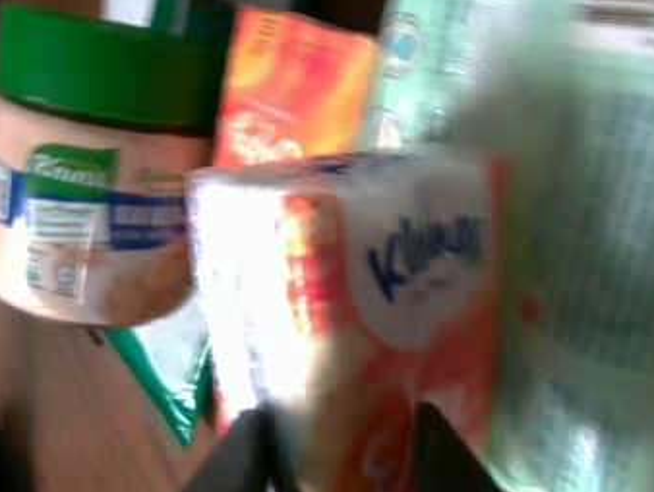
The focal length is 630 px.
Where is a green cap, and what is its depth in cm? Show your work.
Location: (118, 72)
Edge pixels: (97, 117), (115, 24)
Apparent size = sqrt((115 - 97)^2 + (117 - 24)^2) = 95 px
Physical size: about 2.4 cm
Depth = focal length * physical size / apparent size = 630 * 2.4 / 95 = 15.9 cm
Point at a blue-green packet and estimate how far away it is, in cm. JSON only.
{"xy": [614, 16], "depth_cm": 9.6}
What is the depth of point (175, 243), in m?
0.183
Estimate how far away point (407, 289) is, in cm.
8.7
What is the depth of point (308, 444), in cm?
8.1
